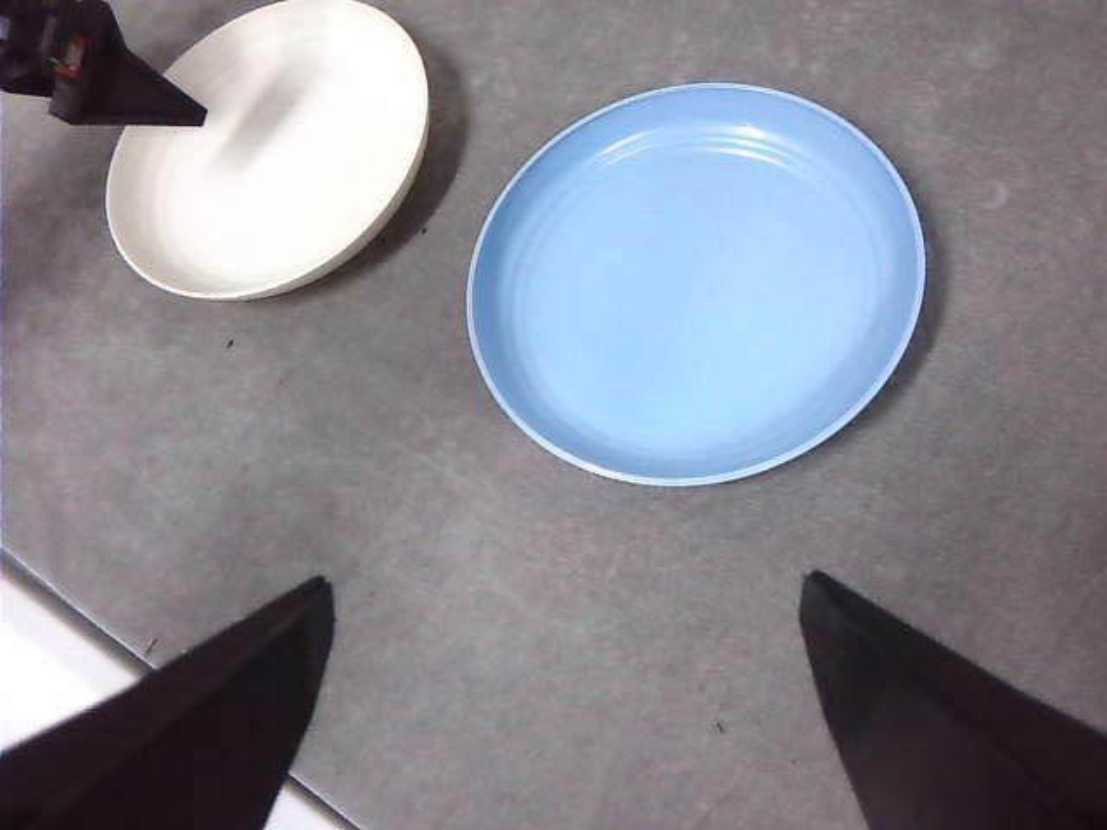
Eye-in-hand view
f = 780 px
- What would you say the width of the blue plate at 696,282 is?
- 19.9cm.
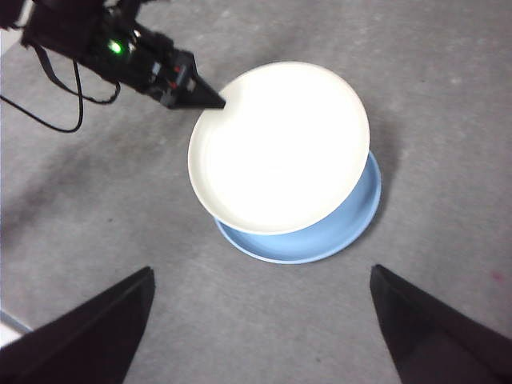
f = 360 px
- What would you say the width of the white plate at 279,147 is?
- 19.3cm.
